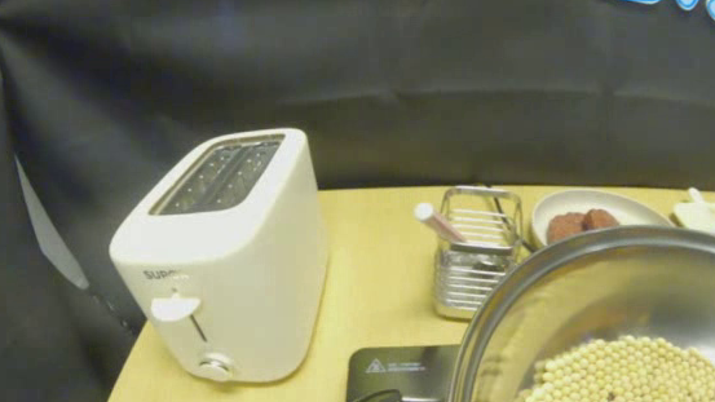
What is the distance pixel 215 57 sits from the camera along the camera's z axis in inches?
20.68

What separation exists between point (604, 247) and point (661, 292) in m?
0.063

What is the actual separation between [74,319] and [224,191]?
0.526 m

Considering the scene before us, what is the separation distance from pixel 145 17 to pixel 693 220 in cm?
87.0

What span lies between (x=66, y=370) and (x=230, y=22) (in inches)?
25.79

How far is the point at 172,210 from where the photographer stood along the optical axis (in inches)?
12.87

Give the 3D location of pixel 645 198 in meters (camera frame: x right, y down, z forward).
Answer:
(0.474, -0.023, 0.567)

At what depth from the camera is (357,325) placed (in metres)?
0.412

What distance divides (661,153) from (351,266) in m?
0.561

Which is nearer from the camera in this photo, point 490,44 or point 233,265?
point 233,265

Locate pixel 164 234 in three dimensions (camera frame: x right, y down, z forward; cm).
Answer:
(-14.5, 2.4, 28.5)

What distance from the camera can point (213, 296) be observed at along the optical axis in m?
0.283

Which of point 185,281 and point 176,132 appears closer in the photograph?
point 185,281

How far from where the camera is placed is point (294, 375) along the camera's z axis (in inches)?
14.12

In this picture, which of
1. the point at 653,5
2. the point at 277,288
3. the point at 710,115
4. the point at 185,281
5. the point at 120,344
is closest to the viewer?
the point at 185,281

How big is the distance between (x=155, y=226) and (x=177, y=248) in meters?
0.042

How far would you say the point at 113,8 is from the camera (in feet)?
1.499

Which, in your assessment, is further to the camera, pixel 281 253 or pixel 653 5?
pixel 653 5

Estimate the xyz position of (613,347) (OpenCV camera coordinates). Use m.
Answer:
(0.155, 0.096, 0.200)

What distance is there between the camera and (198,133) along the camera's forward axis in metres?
0.594

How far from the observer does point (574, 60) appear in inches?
20.31

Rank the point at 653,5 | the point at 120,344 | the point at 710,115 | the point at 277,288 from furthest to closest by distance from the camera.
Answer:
the point at 120,344 → the point at 710,115 → the point at 653,5 → the point at 277,288

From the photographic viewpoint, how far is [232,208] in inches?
12.05
